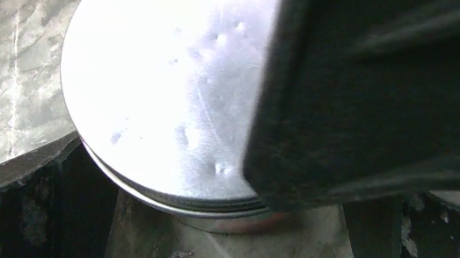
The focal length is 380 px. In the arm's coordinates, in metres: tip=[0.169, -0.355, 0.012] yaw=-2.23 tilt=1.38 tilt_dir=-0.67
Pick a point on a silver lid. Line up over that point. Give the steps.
Silver lid: at (164, 46)
Going straight down, the gripper lands at: (232, 118)
Error right in the image ≈ -0.017 m
Error up in the image ≈ -0.004 m
Image right, in the arm's axes = (cos(yaw), sin(yaw)) = (cos(-2.23), sin(-2.23)) = (-0.612, -0.790)
Image up, in the arm's axes = (-sin(yaw), cos(yaw)) = (0.790, -0.612)
Move = error right × image right + error up × image up = -0.017 × (-0.612, -0.790) + (-0.004) × (0.790, -0.612) = (0.007, 0.016) m
Target = tip + move = (0.169, -0.355) + (0.007, 0.016) = (0.176, -0.339) m
Length of the move = √(0.007² + 0.016²) = 0.017 m
Lined up before moving (within 0.02 m)? 0.017 < 0.02, so yes
